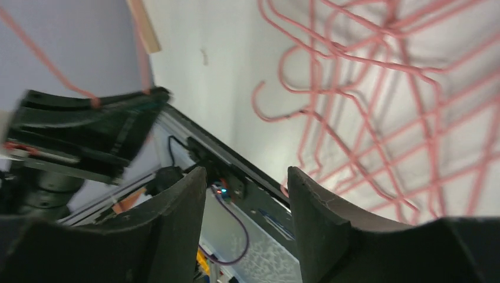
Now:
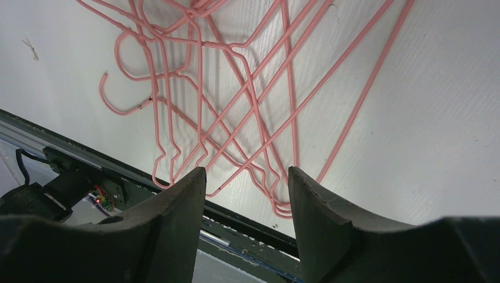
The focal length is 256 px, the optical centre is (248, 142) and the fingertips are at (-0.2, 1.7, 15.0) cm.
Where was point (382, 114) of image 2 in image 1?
out of view
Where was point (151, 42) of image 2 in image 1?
[324, 58]
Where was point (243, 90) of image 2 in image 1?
[419, 119]
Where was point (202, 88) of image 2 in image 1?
[369, 110]
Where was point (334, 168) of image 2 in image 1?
out of view
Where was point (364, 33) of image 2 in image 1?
out of view
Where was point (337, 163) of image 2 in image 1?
out of view
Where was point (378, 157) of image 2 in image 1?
out of view
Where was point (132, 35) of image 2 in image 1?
[305, 49]
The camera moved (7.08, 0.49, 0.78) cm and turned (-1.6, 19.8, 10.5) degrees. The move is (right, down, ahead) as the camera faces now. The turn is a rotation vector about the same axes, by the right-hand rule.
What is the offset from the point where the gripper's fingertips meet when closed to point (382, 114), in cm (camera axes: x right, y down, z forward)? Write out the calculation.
In image 1: out of view, so can't triangulate
Depth ≈ 23.0 cm
Right of the camera ≈ 12.2 cm
Down from the camera ≈ -2.6 cm
Offset = (right, down, depth) - fingertips = (12.2, -2.6, 23.0) - (-0.2, 1.7, 15.0) = (12.4, -4.3, 8.0) cm
Would the fingertips close on that exact spot? no
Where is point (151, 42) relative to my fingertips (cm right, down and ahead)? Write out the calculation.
In image 1: (324, 58)
Lens distortion: small
Corrected for the turn = (324, 58) rotated by (1.6, -19.8, -10.5) degrees = (217, 48)
Shift in x = 217 - 151 = 66 px
Pixels from centre = 217 - 248 = -31 px
Depth = (focal length · move right - pixels from centre · move ahead) / shift = (256 · 7.08 - (-31) · 0.78) / 66 = (1812.48 - (-24.18)) / 66 = 1836.66 / 66 = 27.8 cm
Right of the camera = (x - centre x) · depth / focal length = (151 - 248) · 27.8 / 256 = -10.5 cm
Down from the camera = (y - centre y) · depth / focal length = (42 - 142) · 27.8 / 256 = -10.9 cm
Offset = (right, down, depth) - fingertips = (-10.5, -10.9, 27.8) - (-0.2, 1.7, 15.0) = (-10.3, -12.6, 12.8) cm
Would the fingertips close on that exact spot? no
